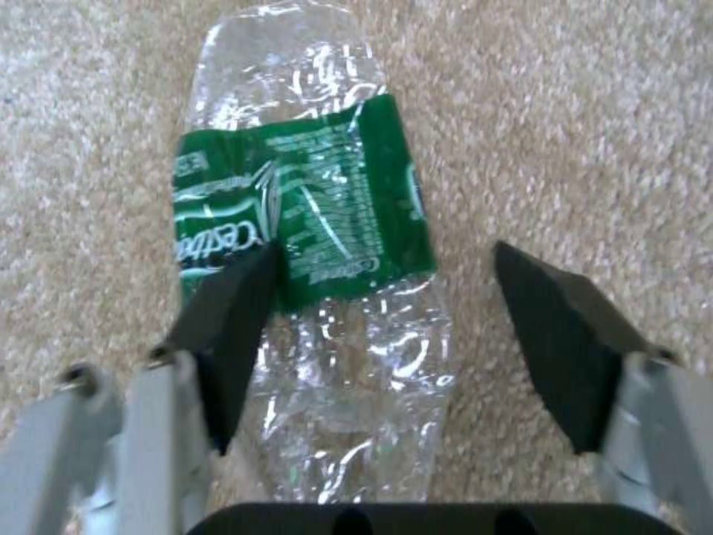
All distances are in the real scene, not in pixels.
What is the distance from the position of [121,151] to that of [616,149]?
0.643 feet

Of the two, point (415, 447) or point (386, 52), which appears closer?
point (415, 447)

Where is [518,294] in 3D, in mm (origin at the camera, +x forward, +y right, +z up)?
(119, 53, -6)

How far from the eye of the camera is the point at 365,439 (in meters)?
0.117

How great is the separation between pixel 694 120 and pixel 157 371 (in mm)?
190

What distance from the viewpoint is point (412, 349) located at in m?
0.122

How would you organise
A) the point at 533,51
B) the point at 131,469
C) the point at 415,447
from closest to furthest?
the point at 131,469
the point at 415,447
the point at 533,51

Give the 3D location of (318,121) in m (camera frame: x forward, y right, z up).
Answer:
(0.137, -0.014, 0.042)

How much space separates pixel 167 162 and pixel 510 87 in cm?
14.0

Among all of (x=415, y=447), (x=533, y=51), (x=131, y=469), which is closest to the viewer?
(x=131, y=469)

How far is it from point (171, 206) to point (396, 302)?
0.303 feet

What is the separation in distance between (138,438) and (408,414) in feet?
0.255

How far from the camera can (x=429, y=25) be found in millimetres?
153

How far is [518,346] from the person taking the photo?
12.0cm

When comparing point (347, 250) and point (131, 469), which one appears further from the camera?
point (347, 250)

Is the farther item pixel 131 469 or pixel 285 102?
pixel 285 102

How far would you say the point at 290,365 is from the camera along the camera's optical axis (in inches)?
4.86

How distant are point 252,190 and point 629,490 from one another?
0.124m

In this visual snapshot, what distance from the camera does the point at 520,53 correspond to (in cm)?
14.7

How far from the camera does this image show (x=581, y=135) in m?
0.136

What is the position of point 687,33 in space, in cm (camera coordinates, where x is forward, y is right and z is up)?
(14.5, 13.4, 7.2)

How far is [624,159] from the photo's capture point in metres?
0.133

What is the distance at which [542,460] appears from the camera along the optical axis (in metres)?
0.112
